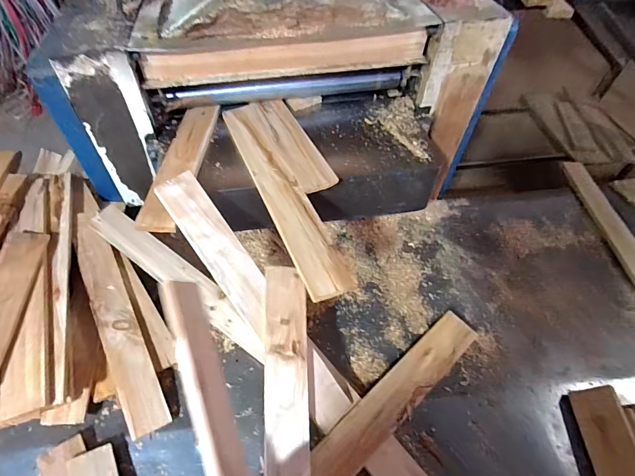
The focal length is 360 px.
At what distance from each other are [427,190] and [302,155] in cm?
25.7

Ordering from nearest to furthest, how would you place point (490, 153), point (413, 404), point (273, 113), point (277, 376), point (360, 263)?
1. point (277, 376)
2. point (413, 404)
3. point (273, 113)
4. point (360, 263)
5. point (490, 153)

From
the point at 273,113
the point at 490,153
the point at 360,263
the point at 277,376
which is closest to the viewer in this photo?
the point at 277,376

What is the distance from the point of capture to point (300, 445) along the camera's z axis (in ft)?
1.757

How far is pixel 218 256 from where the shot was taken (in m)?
0.564

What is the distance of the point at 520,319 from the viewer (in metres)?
0.788

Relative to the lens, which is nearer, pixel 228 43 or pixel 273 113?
pixel 228 43

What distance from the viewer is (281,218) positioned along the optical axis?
577mm

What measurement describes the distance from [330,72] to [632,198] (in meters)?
0.892

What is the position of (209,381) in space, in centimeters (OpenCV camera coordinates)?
(-14.3, 18.8, 45.5)

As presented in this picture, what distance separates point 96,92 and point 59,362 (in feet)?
1.555

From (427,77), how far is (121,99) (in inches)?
22.89

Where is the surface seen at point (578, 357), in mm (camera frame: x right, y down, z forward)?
(501, 232, 755)

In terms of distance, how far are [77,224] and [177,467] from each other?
1.681 ft

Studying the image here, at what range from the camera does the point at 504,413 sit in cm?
67.3

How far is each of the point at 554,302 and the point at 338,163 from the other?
0.563 metres

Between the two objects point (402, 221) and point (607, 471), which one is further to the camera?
point (402, 221)

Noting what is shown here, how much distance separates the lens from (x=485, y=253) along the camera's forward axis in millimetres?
894

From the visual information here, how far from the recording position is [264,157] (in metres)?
0.660

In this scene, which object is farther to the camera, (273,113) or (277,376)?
(273,113)

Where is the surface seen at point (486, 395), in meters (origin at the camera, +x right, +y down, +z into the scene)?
(0.302, 0.286, 0.687)

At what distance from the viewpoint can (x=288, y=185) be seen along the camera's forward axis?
0.619 metres

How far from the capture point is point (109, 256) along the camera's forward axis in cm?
70.5
